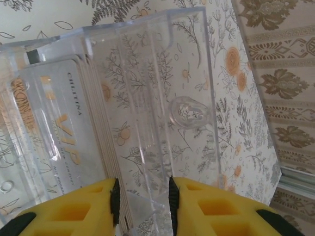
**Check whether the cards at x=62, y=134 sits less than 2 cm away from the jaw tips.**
No

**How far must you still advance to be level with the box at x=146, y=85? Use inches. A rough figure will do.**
5 in

